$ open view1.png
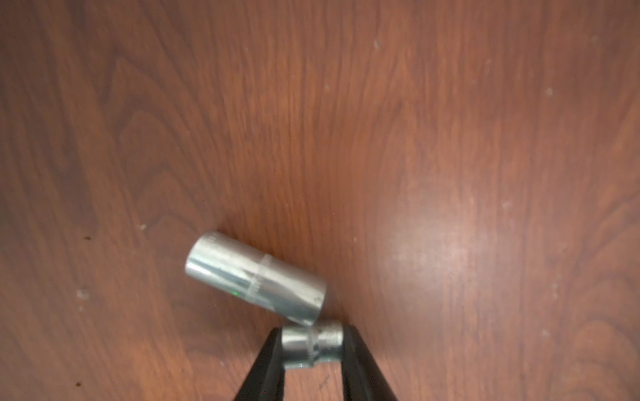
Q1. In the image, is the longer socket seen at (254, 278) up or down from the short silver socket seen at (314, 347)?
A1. up

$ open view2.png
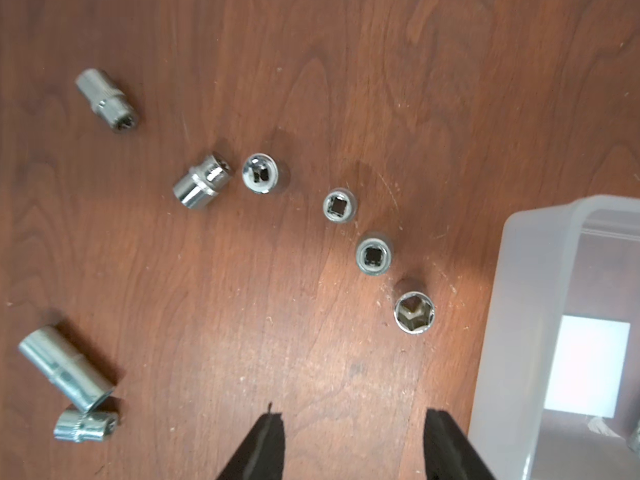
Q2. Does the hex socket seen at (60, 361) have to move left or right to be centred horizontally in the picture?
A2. right

